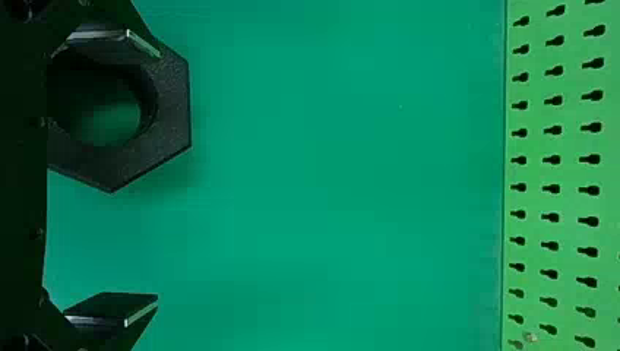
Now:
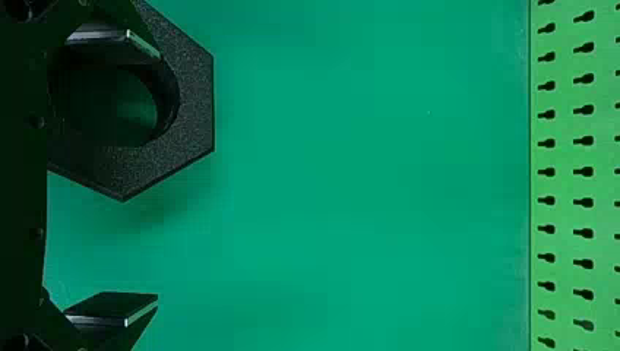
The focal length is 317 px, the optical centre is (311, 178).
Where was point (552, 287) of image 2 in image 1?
[521, 268]
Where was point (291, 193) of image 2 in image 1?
[275, 182]
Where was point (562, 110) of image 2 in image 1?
[534, 101]
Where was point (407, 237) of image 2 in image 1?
[386, 223]
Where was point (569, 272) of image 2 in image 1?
[537, 254]
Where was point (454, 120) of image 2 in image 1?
[432, 111]
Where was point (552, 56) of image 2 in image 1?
[526, 48]
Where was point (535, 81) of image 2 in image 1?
[510, 72]
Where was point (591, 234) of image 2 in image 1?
[557, 218]
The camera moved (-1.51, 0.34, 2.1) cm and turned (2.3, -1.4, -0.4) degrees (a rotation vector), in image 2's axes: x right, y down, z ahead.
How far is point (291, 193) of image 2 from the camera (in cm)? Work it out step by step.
Same point in image 1: (275, 182)
Lens distortion: small
Corrected for the turn = (275, 182) rotated by (-2.3, 1.4, 0.4) degrees = (283, 194)
Disparity in x = 283 - 291 = -8 px, too small to triangulate
Estimated depth ≈ 48.9 cm
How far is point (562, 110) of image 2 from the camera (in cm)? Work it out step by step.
Same point in image 1: (534, 101)
Lens distortion: small
Corrected for the turn = (534, 101) rotated by (-2.3, 1.4, 0.4) degrees = (544, 115)
Disparity in x = 544 - 562 = -18 px
Pixels from centre = 544 - 311 = 233 px
Depth = (focal length × move right - pixels from centre × move ahead) / disparity = (317 × (-1.51) - 233 × 2.1) / (-18) = (-478.67 - 489.3) / (-18) = -967.97 / (-18) = 53.8 cm
